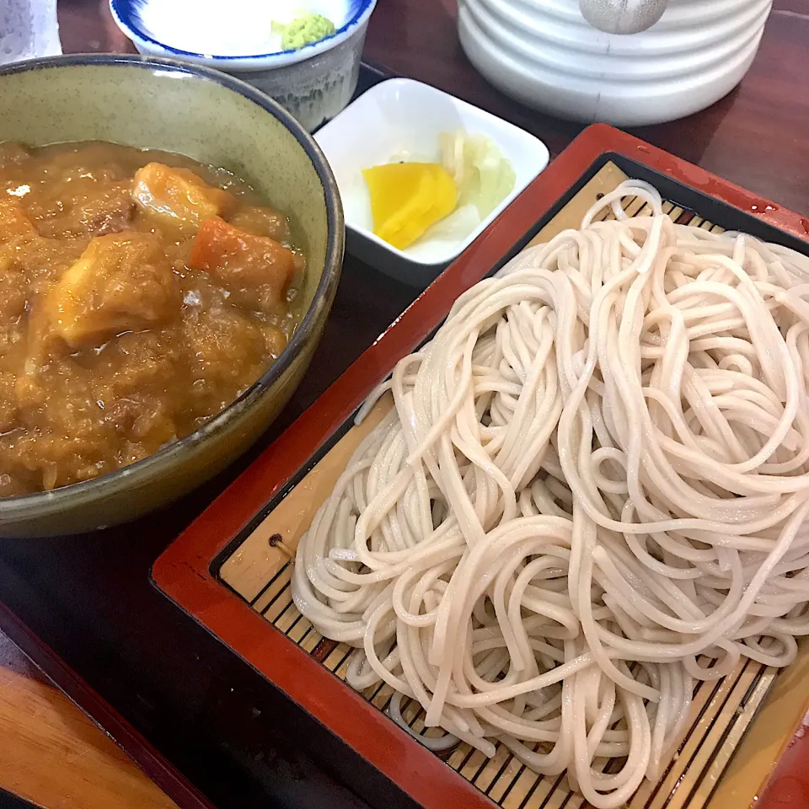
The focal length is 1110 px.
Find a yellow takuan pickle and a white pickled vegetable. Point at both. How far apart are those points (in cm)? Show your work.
Yellow takuan pickle: at (409, 200), depth: about 51.4 cm
White pickled vegetable: at (476, 169), depth: about 52.8 cm
Offset in the image plane: about 3.6 cm
Depth offset = 52.8 - 51.4 = 1.4 cm
Straight-line distance = sqrt(offset in the image plane^2 + depth offset^2) = sqrt(3.6^2 + 1.4^2) = 3.9 cm
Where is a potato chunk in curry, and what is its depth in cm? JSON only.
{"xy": [114, 290], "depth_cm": 40.1}
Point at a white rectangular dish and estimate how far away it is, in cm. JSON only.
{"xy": [419, 136], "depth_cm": 54.9}
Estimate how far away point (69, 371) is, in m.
0.404
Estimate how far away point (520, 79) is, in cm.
54.8
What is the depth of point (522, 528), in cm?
41.5
